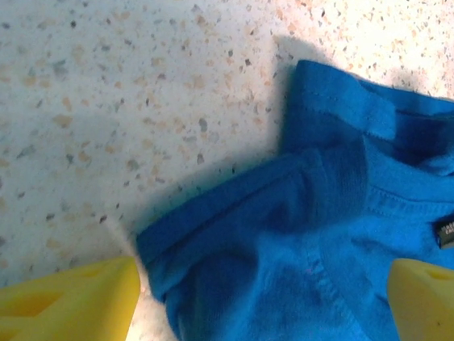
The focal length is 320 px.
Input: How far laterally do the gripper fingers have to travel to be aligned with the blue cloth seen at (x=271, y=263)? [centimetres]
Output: Right by 0.3 cm
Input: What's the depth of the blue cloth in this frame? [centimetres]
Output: 9.8 cm
